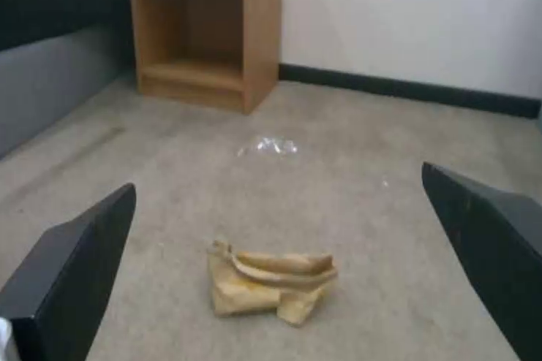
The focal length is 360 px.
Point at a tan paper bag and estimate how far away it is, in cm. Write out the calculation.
Pixel: (287, 283)
Edges: (210, 277), (326, 291)
Span in pixels = √((326 − 210)² + (291 − 277)²) = 117 px
True span ≈ 16.6 cm
Distance from the camera = focal length × true span / span in pixels = 360 × 16.6 / 117 = 51.1 cm
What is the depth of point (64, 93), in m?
1.064
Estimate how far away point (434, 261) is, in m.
0.609
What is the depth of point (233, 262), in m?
0.517
